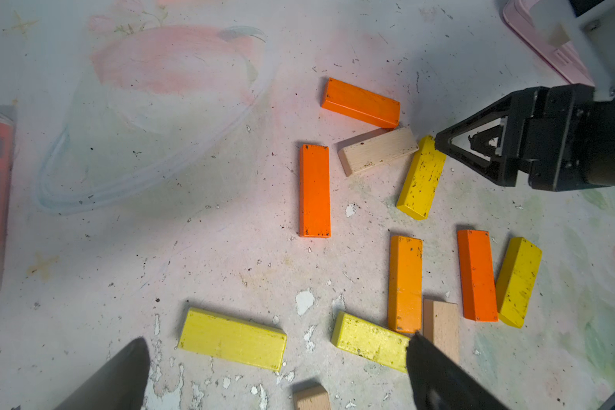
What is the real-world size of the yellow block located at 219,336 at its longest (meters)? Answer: 0.087 meters
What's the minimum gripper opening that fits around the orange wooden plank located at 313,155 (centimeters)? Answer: 3.0 centimeters
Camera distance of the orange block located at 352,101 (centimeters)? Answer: 28.6 centimeters
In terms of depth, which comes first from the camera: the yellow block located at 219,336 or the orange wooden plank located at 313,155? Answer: the yellow block
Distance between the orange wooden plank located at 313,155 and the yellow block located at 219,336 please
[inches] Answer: 7.0 inches
